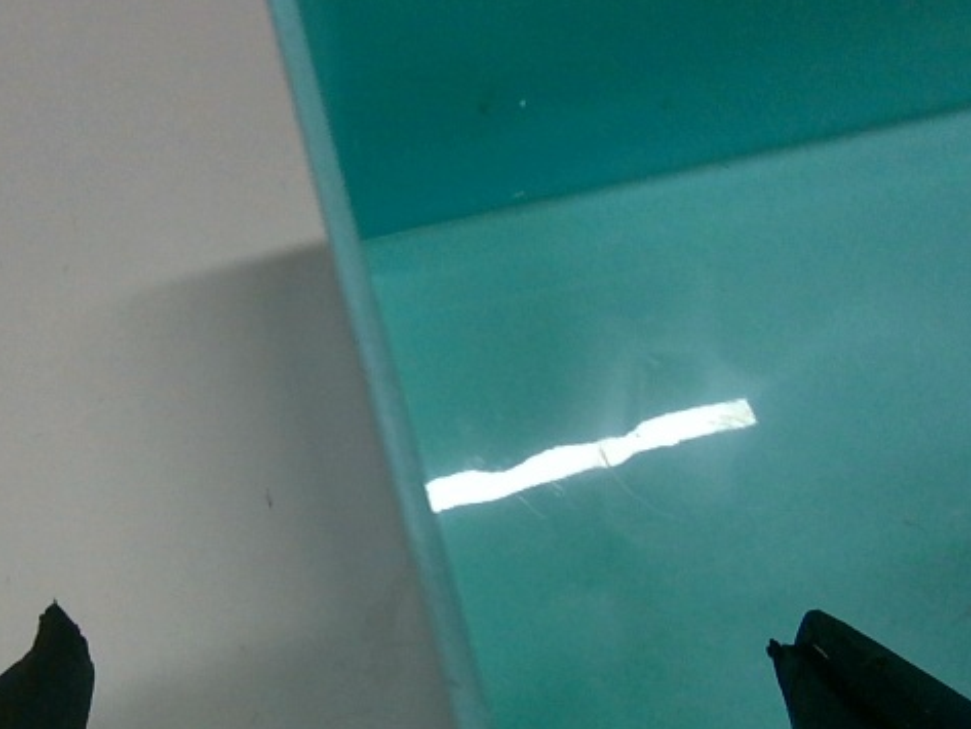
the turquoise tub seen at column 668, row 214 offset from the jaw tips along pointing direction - 15.7 cm.
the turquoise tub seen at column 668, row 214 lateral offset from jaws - Right 7.4 cm.
